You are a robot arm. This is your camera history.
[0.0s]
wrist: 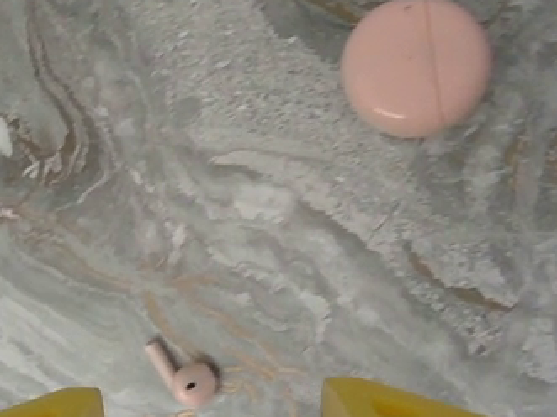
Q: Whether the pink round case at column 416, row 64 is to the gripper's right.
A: yep
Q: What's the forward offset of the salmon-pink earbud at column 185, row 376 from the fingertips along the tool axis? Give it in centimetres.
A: Still 12.2 cm.
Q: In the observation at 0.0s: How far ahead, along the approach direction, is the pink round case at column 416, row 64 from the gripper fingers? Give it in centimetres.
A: About 14.2 cm, forward only.
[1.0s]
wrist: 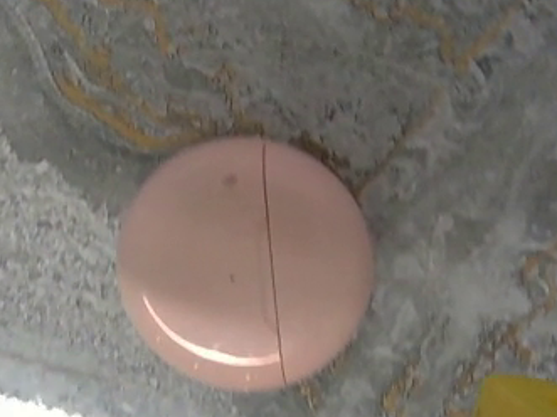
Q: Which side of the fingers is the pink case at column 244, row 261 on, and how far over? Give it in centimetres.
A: About 0.6 cm right.
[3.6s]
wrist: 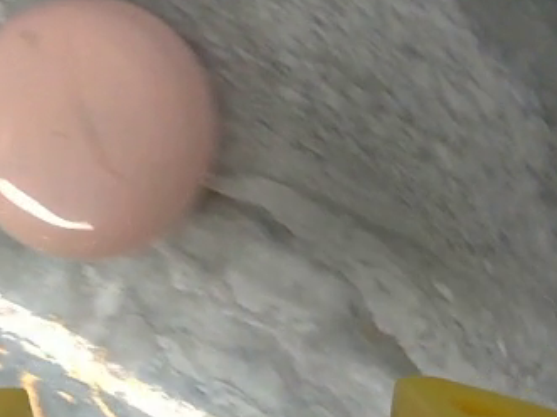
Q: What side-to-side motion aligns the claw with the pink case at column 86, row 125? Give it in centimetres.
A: Probably 2.1 cm left.
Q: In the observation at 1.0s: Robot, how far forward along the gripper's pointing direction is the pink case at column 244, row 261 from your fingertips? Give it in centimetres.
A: Approximately 3.1 cm.
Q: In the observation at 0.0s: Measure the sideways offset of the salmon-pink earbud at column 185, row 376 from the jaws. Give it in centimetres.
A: For the salmon-pink earbud at column 185, row 376: 0.8 cm left.
